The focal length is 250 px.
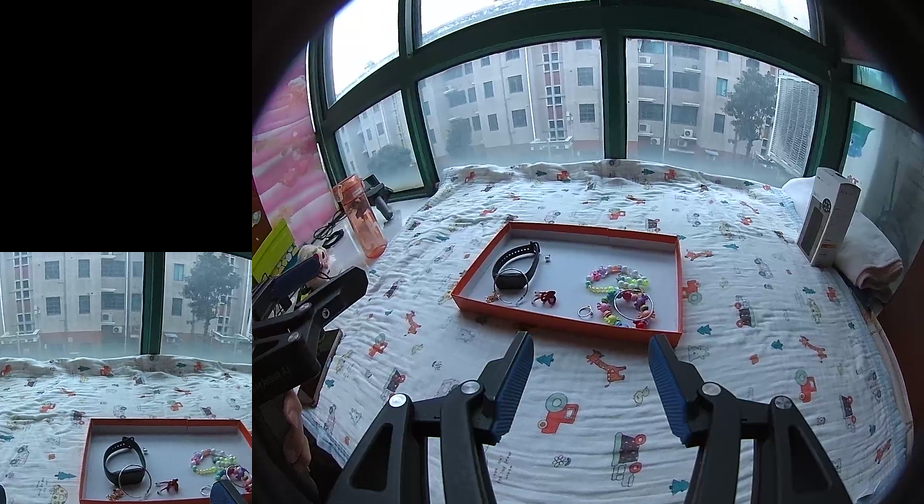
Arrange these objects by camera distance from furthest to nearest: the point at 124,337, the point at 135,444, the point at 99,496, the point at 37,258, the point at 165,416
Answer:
the point at 124,337, the point at 37,258, the point at 165,416, the point at 135,444, the point at 99,496

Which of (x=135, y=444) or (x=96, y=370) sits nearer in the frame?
(x=135, y=444)

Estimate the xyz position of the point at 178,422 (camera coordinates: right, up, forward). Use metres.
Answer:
(0.102, -0.085, 0.463)

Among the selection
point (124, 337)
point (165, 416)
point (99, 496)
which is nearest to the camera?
point (99, 496)

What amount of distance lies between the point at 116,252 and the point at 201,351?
395 millimetres

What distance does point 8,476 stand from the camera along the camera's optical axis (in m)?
0.338

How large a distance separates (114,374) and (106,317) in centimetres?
16.5

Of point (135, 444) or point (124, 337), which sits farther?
point (124, 337)

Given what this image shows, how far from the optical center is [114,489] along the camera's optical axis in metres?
0.329

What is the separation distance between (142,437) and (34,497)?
0.737ft

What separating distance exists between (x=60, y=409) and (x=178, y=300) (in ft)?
1.480

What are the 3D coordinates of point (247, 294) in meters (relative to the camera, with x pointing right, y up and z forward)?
(0.398, 0.281, 0.712)

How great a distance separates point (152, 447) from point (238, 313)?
558mm

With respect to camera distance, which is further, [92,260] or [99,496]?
[92,260]

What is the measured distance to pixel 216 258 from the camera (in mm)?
651

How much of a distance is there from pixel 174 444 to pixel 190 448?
3.0 cm

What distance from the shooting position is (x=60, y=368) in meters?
0.676

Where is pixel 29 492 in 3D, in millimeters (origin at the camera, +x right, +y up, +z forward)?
(-140, -165, 314)

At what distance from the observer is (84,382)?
0.638 meters

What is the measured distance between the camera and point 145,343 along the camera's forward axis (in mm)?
708

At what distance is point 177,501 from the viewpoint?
0.924ft

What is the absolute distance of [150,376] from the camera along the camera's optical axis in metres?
0.671

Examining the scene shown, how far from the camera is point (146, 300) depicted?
26.17 inches
